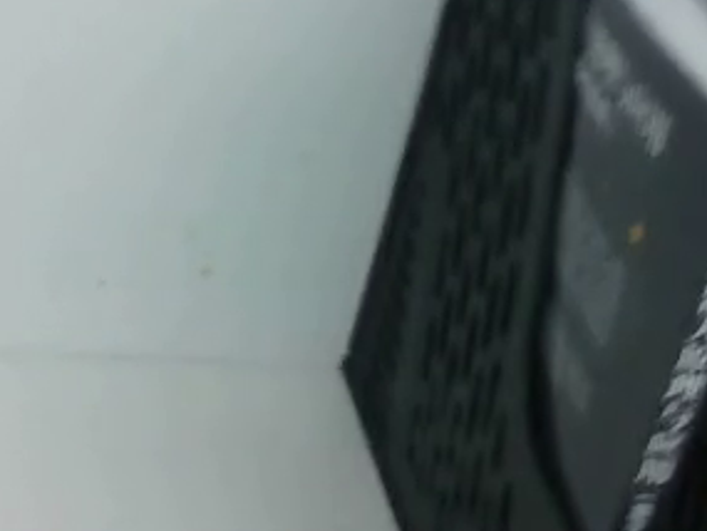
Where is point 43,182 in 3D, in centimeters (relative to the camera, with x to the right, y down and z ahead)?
(-12.1, -3.3, 57.9)

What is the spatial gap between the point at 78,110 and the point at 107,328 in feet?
0.362

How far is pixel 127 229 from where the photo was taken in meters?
0.604

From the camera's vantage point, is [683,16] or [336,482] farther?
[336,482]

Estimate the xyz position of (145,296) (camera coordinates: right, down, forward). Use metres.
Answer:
(-0.088, 0.013, 0.627)

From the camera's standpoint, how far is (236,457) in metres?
0.621

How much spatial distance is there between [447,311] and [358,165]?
8.2 cm

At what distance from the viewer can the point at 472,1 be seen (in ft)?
1.786

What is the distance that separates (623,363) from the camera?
433mm

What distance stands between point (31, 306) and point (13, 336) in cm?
1.7

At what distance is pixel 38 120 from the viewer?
0.561 meters

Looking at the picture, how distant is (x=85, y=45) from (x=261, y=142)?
0.084 m

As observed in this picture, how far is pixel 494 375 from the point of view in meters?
0.523

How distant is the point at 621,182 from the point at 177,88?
0.202 m

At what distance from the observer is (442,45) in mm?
571

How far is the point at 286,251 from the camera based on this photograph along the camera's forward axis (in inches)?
24.82

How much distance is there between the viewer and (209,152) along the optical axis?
0.590m

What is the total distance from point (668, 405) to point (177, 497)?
9.54 inches

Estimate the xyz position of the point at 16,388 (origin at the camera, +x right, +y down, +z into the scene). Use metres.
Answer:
(-0.141, 0.052, 0.622)

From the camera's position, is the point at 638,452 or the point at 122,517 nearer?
the point at 638,452
